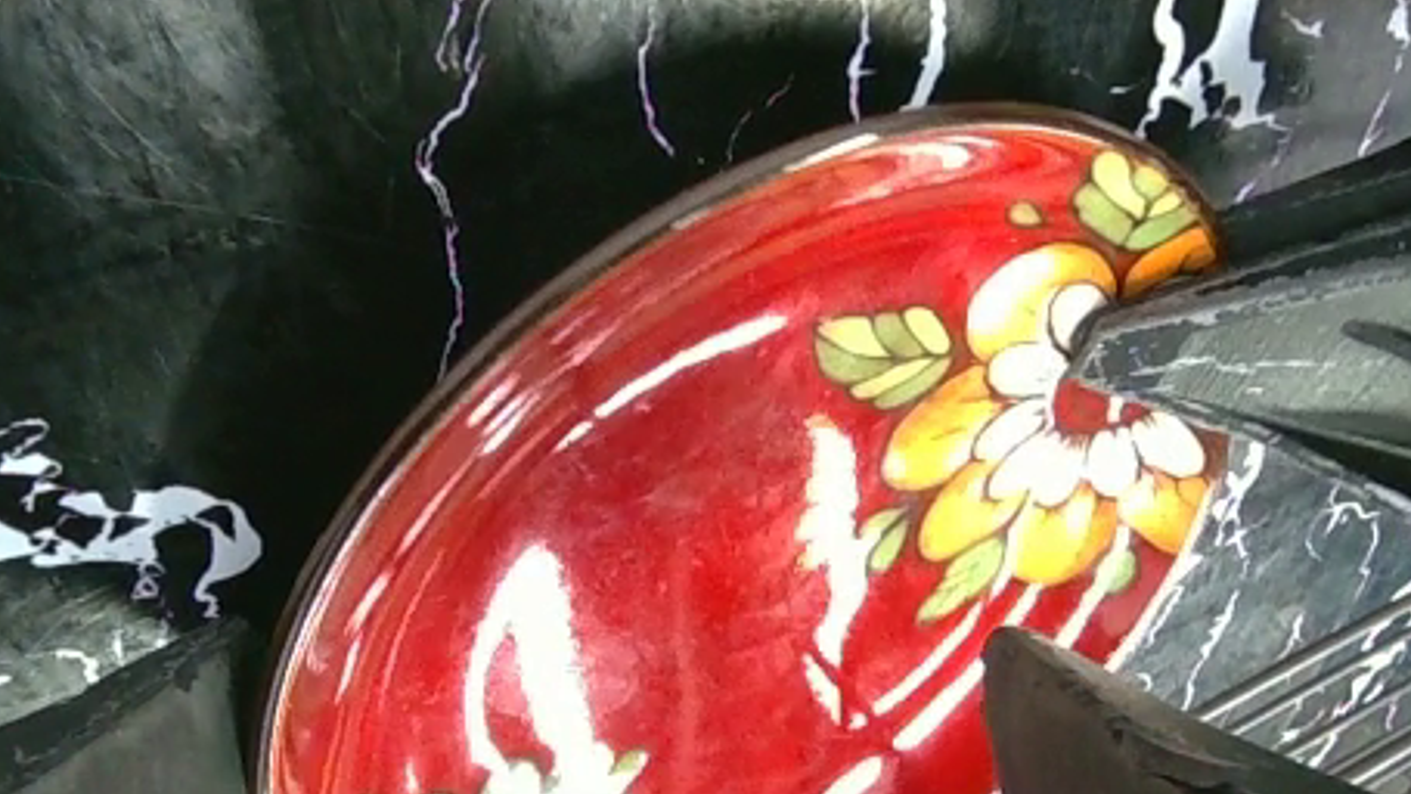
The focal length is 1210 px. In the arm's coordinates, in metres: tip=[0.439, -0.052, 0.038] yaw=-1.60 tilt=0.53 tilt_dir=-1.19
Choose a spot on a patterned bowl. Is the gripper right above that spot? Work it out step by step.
Patterned bowl: at (627, 680)
Going straight down, the gripper lands at: (579, 571)
Offset right in the image ≈ 0.008 m
Offset up in the image ≈ -0.025 m
Image right, in the arm's axes = (cos(yaw), sin(yaw)) = (cos(-1.60), sin(-1.60)) = (-0.029, -1.000)
Image up, in the arm's axes = (-sin(yaw), cos(yaw)) = (1.000, -0.029)
Move = offset right × image right + offset up × image up = 0.008 × (-0.029, -1.000) + (-0.025) × (1.000, -0.029) = (-0.025, -0.007) m
Goal = tip + move = (0.439, -0.052) + (-0.025, -0.007) = (0.414, -0.059) m
Distance to move = √((-0.025)² + (-0.007)²) = 0.026 m
Lined up (within 0.02 m)? 0.026 ≥ 0.02, so no
